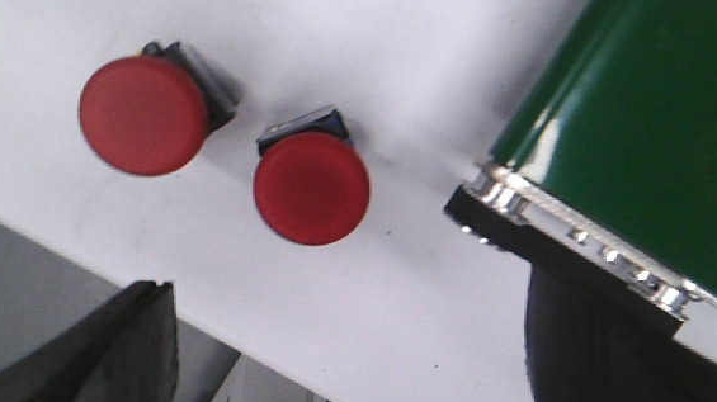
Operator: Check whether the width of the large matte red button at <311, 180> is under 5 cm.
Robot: Yes
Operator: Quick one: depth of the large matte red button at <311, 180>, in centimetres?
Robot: 19.8 cm, roughly.
